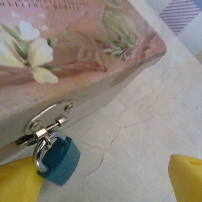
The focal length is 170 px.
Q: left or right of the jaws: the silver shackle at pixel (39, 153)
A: The answer is left.
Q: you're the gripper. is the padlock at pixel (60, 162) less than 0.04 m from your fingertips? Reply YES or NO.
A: YES.
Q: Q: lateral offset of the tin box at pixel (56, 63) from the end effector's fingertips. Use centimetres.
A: Close to 2 cm left.
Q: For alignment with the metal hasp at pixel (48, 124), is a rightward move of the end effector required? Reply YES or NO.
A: NO.
